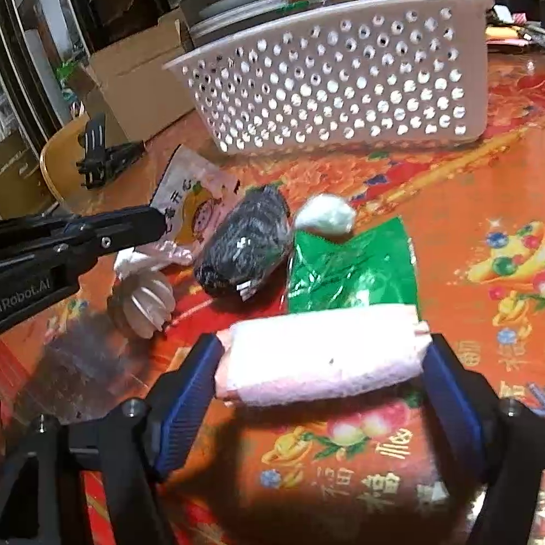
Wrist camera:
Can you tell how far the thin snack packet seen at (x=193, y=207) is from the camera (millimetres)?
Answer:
191
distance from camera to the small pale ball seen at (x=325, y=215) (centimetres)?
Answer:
19.0
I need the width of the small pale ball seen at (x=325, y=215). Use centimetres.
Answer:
3.3
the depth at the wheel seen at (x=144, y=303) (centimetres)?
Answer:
17.1
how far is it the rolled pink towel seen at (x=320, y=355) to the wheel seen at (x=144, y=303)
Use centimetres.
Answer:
11.9
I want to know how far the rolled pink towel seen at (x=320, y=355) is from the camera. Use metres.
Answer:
0.107
